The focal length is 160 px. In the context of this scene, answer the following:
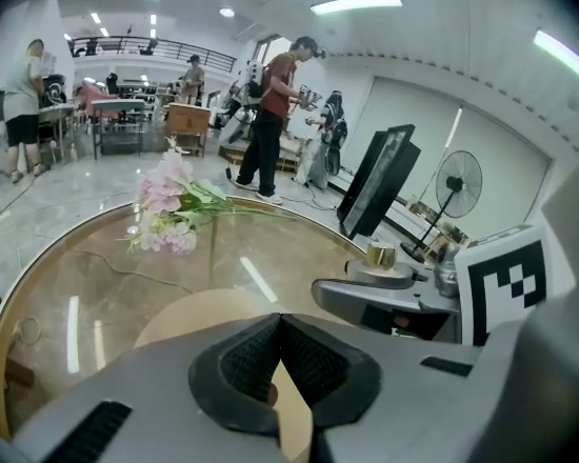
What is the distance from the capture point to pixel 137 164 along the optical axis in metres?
1.296

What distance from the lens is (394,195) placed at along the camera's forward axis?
1391mm

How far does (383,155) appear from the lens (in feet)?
3.782

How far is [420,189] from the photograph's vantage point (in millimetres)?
2313

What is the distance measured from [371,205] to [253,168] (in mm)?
1154

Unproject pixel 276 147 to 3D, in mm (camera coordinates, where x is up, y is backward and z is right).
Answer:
(743, -1312, -110)

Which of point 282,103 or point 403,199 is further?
point 403,199

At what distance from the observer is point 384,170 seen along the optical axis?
1049 mm

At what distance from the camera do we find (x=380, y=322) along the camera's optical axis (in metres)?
0.106

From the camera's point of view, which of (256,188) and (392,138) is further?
(256,188)

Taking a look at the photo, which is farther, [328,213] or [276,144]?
[328,213]

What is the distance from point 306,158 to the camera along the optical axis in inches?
92.61

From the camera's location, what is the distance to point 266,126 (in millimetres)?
1182

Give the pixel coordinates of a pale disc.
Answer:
(194, 309)

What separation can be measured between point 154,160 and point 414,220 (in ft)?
12.752

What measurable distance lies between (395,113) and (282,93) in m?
2.564

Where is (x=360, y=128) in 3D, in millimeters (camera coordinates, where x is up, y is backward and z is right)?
(2044, -2740, 1433)

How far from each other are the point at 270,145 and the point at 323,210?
0.933 m
